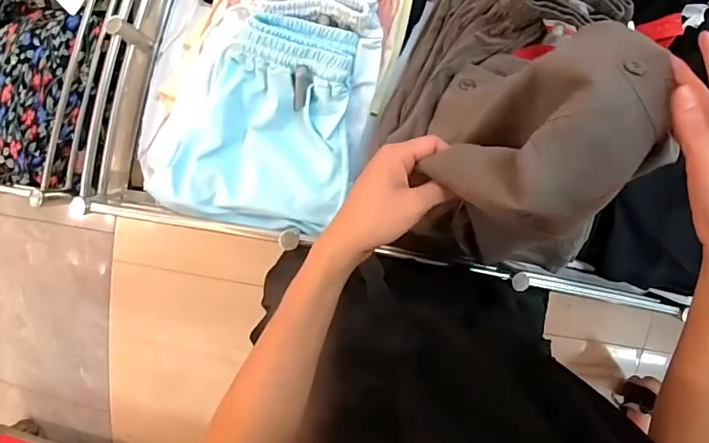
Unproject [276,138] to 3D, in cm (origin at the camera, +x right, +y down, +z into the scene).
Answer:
(-10.2, -10.8, 64.3)

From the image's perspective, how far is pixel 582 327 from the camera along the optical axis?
1561 millimetres

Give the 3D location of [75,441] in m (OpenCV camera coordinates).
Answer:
(-0.960, 0.668, 1.372)

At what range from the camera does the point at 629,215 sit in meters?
0.654

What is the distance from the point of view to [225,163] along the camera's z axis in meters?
0.624

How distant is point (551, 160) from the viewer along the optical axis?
0.355 meters

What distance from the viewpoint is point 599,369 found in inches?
57.86

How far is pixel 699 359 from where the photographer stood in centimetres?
31.1

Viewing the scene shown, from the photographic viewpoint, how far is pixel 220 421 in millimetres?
378

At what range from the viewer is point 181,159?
0.612 m

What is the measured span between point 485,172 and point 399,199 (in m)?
0.072

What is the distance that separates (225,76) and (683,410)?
623 mm

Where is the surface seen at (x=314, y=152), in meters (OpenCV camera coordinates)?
(-0.053, -0.090, 0.649)

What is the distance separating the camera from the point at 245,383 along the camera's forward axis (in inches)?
14.90

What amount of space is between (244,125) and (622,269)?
1.922 feet
